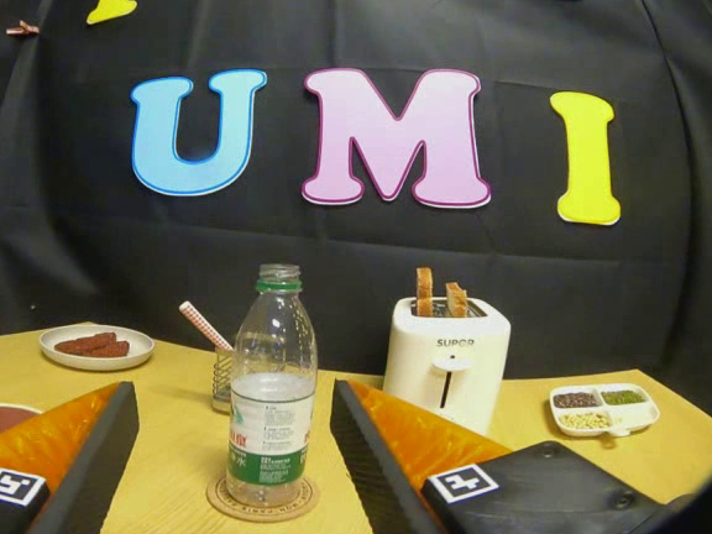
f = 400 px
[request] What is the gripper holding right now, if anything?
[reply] The gripper is not holding anything.
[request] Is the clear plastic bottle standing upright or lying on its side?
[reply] The bottle is standing upright.
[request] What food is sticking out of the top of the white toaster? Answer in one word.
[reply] Bread
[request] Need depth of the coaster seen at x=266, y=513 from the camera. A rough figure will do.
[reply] 10 inches
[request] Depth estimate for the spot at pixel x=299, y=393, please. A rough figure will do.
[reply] 10 inches
